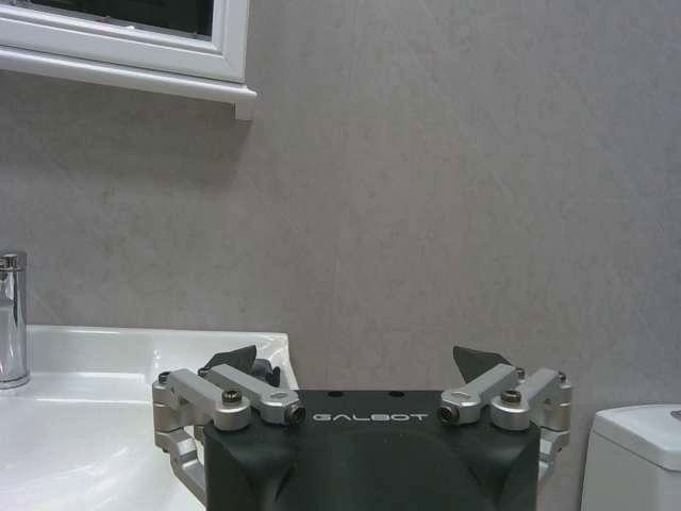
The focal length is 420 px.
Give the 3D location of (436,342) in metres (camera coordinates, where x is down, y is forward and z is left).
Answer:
(0.165, 0.813, -0.202)

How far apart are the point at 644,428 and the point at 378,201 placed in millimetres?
687

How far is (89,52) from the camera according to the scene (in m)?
0.544

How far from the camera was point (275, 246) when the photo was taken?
2.395 feet

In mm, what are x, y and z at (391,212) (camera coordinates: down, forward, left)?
(-85, 773, -106)

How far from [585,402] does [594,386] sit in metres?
0.039

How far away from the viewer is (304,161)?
2.396 feet

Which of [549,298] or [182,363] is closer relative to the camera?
[182,363]

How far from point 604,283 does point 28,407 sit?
41.43 inches

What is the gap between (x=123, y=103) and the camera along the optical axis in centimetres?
65.8

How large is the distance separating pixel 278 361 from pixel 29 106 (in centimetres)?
55.0

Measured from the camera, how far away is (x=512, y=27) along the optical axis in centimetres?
79.7

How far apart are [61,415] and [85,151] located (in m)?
0.393

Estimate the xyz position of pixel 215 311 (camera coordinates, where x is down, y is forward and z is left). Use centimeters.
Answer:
(9.2, 71.4, 20.4)

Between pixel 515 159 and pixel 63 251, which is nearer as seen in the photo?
pixel 63 251

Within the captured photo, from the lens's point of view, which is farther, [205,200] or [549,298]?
[549,298]

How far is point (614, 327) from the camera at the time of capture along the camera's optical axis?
893 millimetres

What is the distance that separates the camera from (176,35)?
0.599 meters

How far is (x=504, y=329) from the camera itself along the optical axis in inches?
33.03

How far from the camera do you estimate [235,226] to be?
0.711 meters

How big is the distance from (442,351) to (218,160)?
1.803ft
